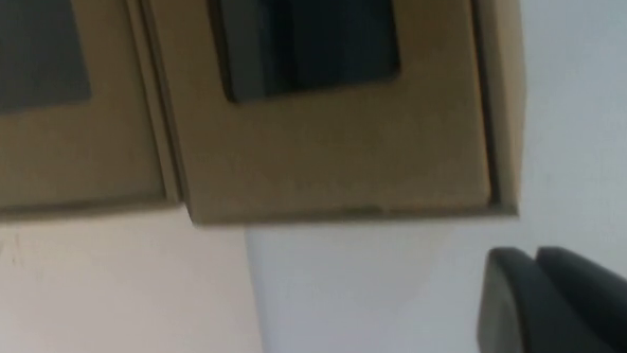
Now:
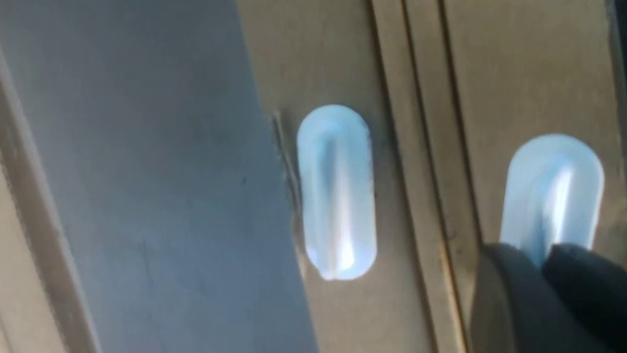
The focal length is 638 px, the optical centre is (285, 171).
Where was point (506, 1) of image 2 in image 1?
out of view
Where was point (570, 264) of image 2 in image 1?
on the gripper
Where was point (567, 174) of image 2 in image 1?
out of view
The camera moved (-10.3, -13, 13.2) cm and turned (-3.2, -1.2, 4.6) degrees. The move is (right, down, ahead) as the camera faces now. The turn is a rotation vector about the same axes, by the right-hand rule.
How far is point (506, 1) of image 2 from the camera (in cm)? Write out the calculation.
Same point in image 1: out of view, so can't triangulate
Depth by eye ≈ 12.3 cm
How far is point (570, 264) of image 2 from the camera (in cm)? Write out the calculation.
Same point in image 1: it moves with the camera, so can't triangulate
Depth by eye ≈ 10.5 cm
